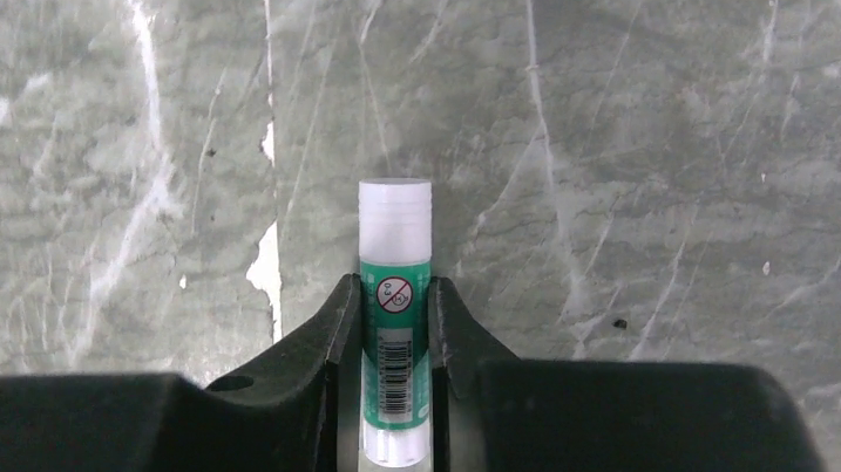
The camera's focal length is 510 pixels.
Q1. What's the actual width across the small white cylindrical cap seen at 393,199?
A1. 1.9 cm

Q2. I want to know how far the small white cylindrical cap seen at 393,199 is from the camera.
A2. 13.1 cm

